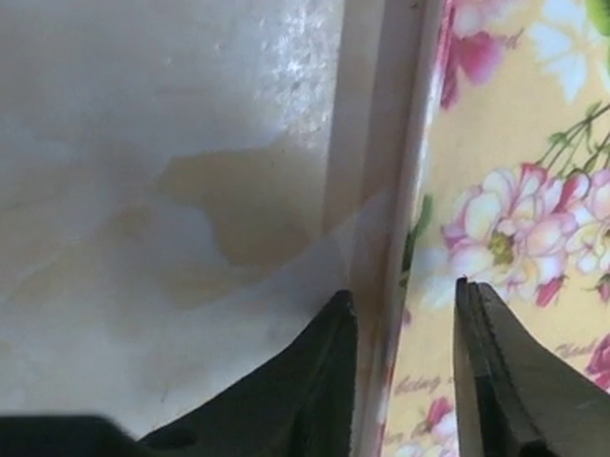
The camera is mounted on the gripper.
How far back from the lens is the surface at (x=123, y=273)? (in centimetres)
The z-distance from the camera to the surface at (x=123, y=273) is 12.7cm.
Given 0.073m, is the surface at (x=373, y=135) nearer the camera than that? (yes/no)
No.
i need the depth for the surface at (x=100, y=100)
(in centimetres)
Relative to the camera, the surface at (x=100, y=100) sits at a depth of 11.3cm.
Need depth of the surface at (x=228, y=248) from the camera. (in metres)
Measured from the camera, the surface at (x=228, y=248) is 0.132m away.
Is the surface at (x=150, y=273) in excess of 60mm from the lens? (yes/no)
Yes.
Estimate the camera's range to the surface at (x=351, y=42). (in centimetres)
The depth of the surface at (x=351, y=42) is 12.5cm.
